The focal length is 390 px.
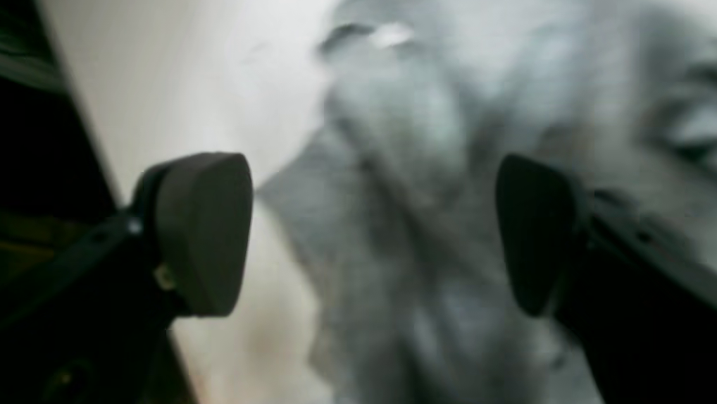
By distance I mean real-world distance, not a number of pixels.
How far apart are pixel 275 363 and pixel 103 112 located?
0.32 m

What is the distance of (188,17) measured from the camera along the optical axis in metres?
0.36

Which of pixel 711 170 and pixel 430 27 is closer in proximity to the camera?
pixel 711 170

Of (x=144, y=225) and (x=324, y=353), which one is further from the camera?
(x=324, y=353)

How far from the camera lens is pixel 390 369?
0.695 feet

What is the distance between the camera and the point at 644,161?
0.17 meters

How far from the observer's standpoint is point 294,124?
10.85 inches

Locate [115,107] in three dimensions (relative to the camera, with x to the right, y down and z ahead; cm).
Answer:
(-24.1, -9.4, 39.0)

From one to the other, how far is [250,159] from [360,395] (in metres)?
0.18

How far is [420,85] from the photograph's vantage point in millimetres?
233

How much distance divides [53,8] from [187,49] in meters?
0.30

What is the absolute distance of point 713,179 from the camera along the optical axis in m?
0.16

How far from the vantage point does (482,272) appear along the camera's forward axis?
199 millimetres

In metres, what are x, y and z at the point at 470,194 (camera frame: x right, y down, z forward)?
(0.062, -0.004, 0.210)

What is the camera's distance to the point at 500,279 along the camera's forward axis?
195 mm

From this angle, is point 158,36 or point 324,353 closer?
point 324,353

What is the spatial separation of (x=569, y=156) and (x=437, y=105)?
77mm
